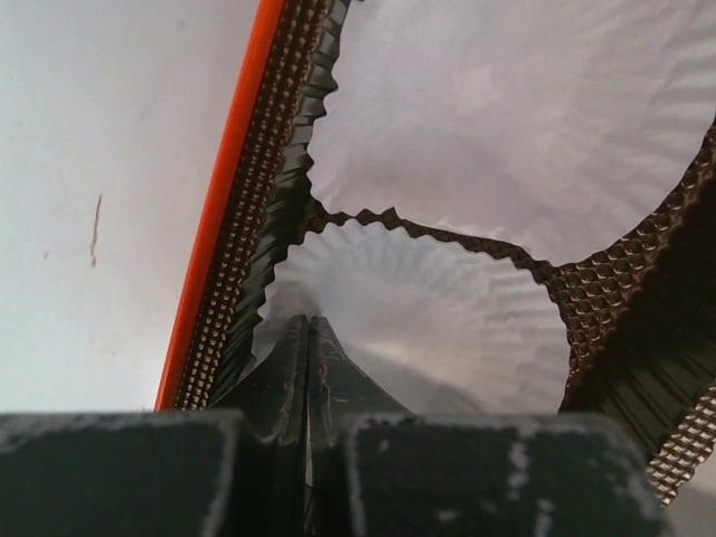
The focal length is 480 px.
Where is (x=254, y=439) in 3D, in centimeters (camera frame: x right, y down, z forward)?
(-0.9, 1.4, 3.9)

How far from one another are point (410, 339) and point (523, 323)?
31mm

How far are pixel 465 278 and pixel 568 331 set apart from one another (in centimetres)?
3.1

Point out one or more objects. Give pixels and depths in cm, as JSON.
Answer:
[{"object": "box", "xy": [224, 224], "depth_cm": 11.6}, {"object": "paper cup", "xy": [420, 302], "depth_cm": 13.8}]

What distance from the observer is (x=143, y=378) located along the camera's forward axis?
16.9cm

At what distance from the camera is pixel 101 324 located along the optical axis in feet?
0.54

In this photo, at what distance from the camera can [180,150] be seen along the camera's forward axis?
14.2 cm

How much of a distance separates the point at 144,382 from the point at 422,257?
4.38 inches

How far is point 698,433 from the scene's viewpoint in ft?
0.37

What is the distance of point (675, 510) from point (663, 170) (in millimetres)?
101

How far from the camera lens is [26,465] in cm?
3.0

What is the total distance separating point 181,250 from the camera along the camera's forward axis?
0.15 m

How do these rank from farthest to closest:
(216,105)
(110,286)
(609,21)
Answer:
(110,286) → (216,105) → (609,21)

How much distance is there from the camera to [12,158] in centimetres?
14.9

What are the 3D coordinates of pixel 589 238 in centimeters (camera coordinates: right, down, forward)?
(5.8, -0.7, 12.7)

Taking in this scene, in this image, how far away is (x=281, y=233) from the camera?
130 mm

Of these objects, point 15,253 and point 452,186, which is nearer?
point 452,186
